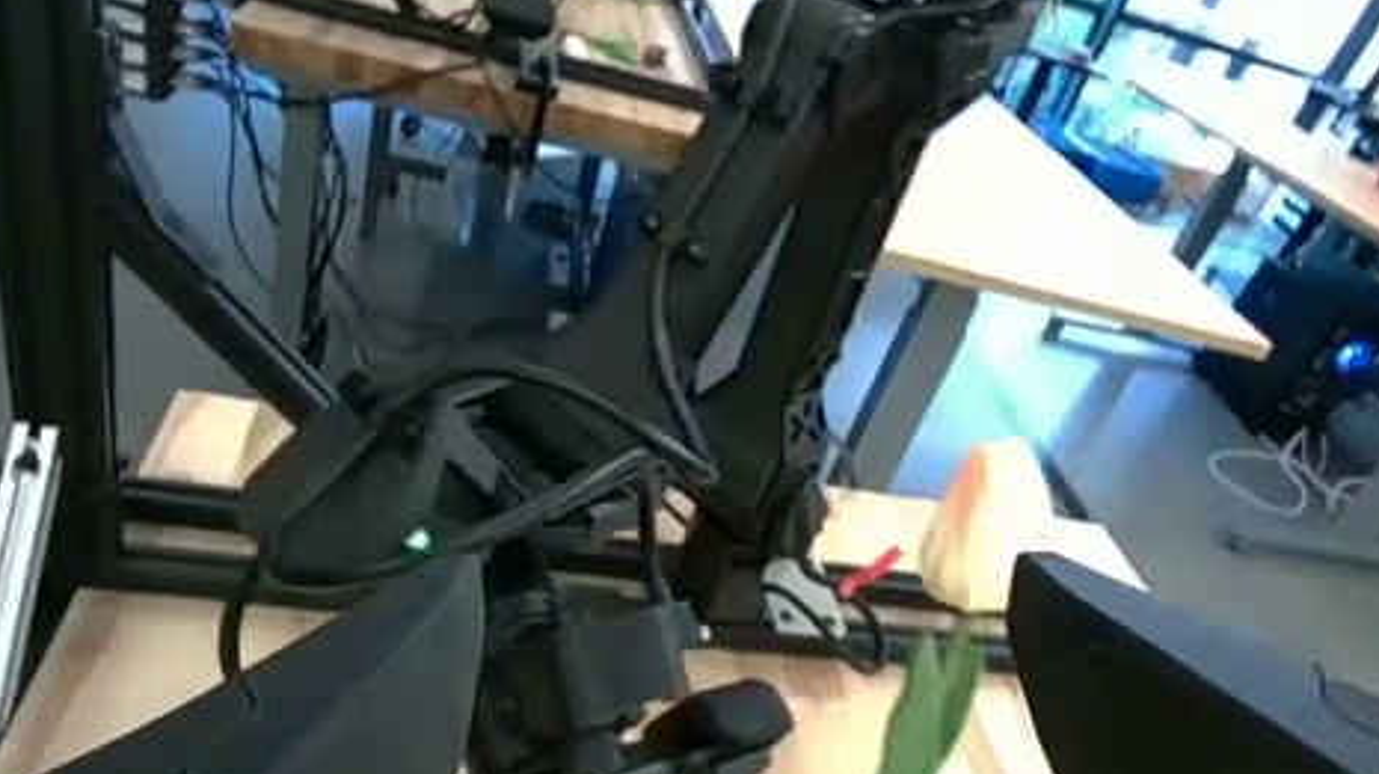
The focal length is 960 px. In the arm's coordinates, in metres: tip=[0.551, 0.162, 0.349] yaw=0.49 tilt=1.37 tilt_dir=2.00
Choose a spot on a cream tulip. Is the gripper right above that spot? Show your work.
Cream tulip: at (977, 532)
Where the gripper would land: below the picture
Offset right in the picture ~ 0.086 m
Offset up in the picture ~ 0.119 m
Picture right, in the arm's axes = (cos(yaw), sin(yaw)) = (cos(0.49), sin(0.49)) = (0.882, 0.471)
Picture up, in the arm's axes = (-sin(yaw), cos(yaw)) = (-0.471, 0.882)
Move = offset right * picture right + offset up * picture up = 0.086 * (0.882, 0.471) + 0.119 * (-0.471, 0.882) = (0.020, 0.145) m
Target = tip + move = (0.551, 0.162) + (0.020, 0.145) = (0.571, 0.307) m
Length of the move = sqrt(0.020**2 + 0.145**2) = 0.146 m
Lined up (within 0.02 m)? 0.146 >= 0.02, so no
